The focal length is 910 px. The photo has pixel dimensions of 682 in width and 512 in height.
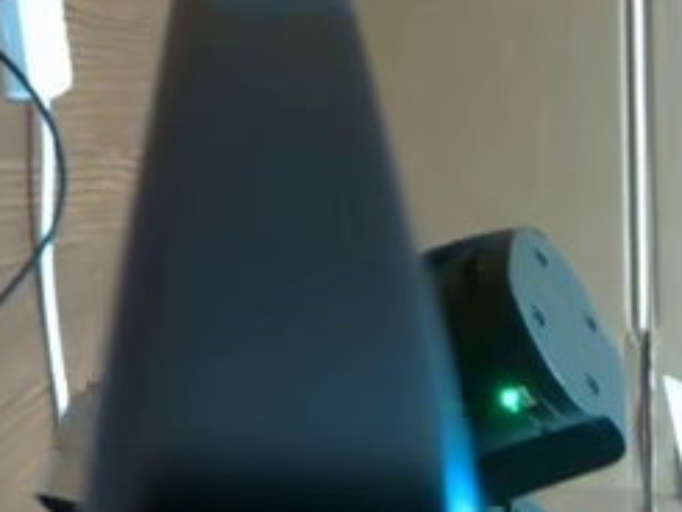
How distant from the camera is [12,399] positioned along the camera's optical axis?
0.612 metres

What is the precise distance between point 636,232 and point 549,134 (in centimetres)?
13.2

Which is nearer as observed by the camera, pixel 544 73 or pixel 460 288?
pixel 460 288

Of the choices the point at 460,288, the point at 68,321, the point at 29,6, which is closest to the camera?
the point at 460,288

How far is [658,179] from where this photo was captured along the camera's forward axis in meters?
0.971

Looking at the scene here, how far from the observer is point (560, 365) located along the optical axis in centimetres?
25.1

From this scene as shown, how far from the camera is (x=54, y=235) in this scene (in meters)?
0.659

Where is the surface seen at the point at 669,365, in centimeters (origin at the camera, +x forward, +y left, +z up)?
(100.6, -33.3, -11.2)

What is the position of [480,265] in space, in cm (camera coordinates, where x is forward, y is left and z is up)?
(25.4, -3.6, -0.2)

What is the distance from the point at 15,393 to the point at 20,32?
0.253m

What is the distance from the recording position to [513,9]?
0.966m

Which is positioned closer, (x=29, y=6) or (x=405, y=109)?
(x=29, y=6)

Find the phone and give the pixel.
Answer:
(263, 262)

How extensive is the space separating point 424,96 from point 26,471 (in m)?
0.584

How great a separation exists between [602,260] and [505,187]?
0.123 m

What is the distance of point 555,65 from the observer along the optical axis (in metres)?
0.968

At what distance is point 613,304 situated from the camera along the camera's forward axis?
1003 millimetres

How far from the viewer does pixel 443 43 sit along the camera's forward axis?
985 millimetres
